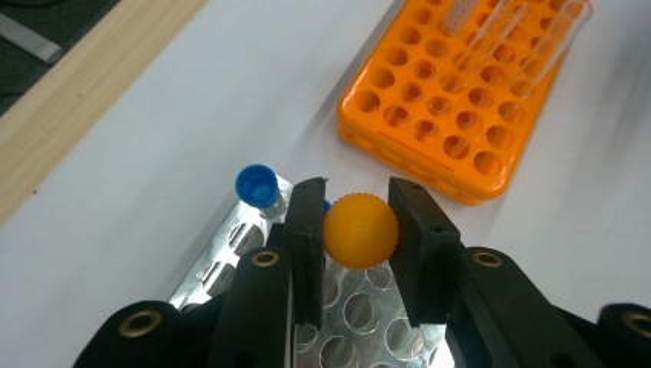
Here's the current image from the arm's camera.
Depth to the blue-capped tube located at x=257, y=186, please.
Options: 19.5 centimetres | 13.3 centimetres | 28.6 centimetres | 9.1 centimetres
13.3 centimetres
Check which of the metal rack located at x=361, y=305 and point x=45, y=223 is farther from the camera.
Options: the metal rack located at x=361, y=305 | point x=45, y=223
point x=45, y=223
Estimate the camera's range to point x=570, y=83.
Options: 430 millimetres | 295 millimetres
295 millimetres
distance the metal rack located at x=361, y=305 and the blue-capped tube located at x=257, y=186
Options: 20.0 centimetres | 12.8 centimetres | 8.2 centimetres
8.2 centimetres
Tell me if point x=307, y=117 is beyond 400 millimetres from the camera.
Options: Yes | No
No
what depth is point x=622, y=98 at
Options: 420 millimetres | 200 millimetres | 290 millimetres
290 millimetres
